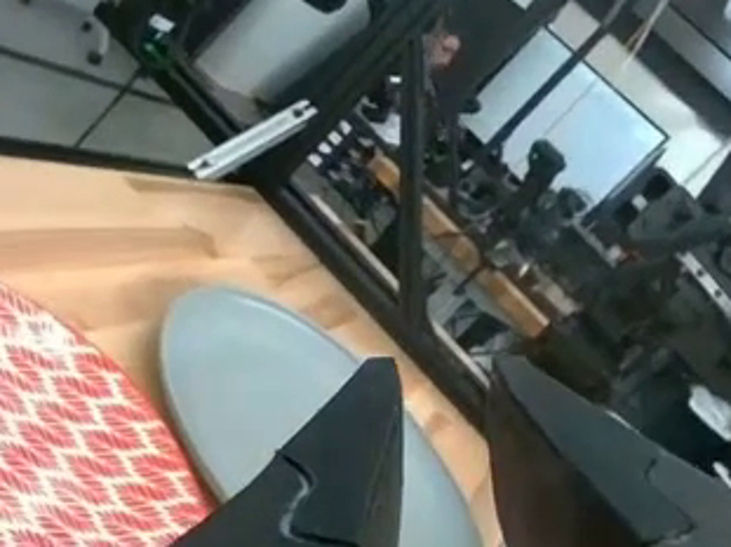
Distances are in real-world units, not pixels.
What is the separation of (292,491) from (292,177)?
794mm

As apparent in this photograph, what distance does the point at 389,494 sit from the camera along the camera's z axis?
0.081m

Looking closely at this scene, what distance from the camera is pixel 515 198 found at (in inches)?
87.09

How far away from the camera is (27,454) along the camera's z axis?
0.912 feet

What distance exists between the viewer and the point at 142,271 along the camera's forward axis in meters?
0.492

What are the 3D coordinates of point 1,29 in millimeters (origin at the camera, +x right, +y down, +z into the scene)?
(-1315, -884, 2781)

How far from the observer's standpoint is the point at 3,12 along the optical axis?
2.897 meters

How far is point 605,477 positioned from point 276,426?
0.411 meters

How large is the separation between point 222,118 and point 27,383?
1.924ft

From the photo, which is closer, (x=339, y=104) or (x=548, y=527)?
(x=548, y=527)

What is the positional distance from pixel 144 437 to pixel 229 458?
0.313 feet

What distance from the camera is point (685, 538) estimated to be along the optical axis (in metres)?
0.059

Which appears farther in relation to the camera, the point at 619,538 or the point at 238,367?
the point at 238,367

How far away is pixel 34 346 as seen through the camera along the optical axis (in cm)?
31.3

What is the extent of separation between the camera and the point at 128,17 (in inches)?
32.79

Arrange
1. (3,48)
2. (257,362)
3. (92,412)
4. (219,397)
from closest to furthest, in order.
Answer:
1. (92,412)
2. (219,397)
3. (257,362)
4. (3,48)

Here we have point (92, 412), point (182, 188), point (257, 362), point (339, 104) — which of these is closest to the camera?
point (92, 412)

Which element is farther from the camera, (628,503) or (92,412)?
(92,412)

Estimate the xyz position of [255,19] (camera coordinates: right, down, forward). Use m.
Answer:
(-0.517, -1.195, 3.598)

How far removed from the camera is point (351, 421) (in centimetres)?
8.4

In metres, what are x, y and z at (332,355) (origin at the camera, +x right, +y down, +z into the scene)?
(-0.025, 0.062, 0.584)

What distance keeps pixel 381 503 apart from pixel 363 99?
73.6 centimetres
